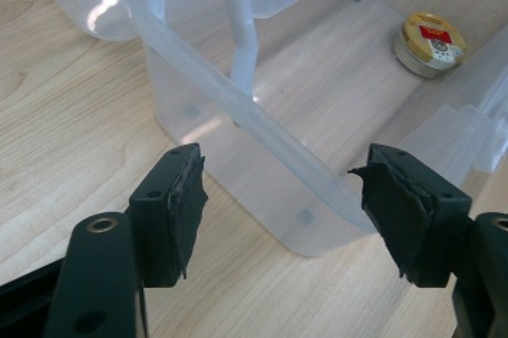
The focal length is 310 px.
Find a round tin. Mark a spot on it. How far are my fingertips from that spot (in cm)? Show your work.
Where the fingertips would meet: pixel (275, 158), depth ≈ 10.8 cm
Round tin: pixel (429, 46), depth ≈ 30.3 cm
Forward = object depth - fingertip depth = 30.3 - 10.8 = 19.5 cm
Right of the fingertips ≈ 16.1 cm
Down from the fingertips ≈ -11.9 cm
Straight-line distance = sqrt(forward^2 + right^2 + down^2) = sqrt(19.5^2 + 16.1^2 + (-11.9)^2) = 27.9 cm
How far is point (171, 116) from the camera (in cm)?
21.3
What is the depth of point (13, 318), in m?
0.060
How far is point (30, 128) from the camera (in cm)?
21.6
